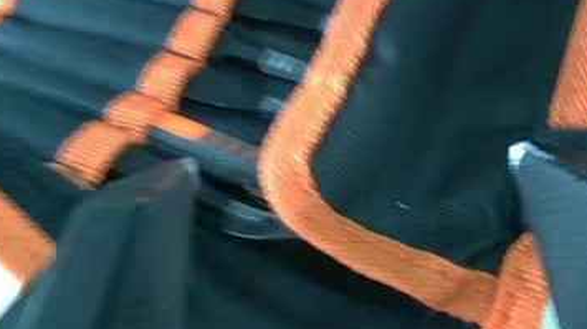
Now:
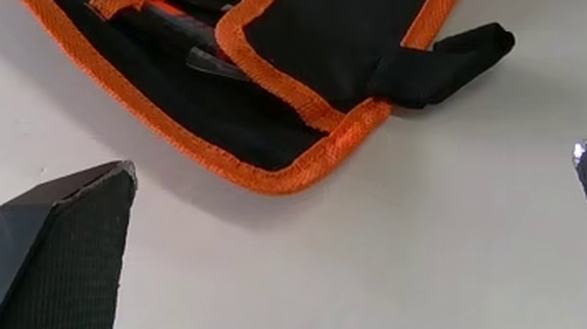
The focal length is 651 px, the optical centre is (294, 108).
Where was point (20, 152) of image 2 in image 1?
out of view
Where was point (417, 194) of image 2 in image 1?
out of view
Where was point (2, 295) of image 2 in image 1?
on the gripper
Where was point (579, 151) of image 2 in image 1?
on the gripper
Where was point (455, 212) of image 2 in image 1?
out of view
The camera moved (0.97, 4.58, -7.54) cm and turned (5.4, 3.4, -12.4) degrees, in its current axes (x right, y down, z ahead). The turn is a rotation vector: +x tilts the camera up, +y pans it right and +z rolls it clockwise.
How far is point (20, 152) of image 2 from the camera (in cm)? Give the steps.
Same point in image 1: out of view, so can't triangulate
Depth by eye: about 17.6 cm
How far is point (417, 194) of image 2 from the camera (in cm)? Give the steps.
Same point in image 1: out of view, so can't triangulate
Depth by eye: about 18.3 cm
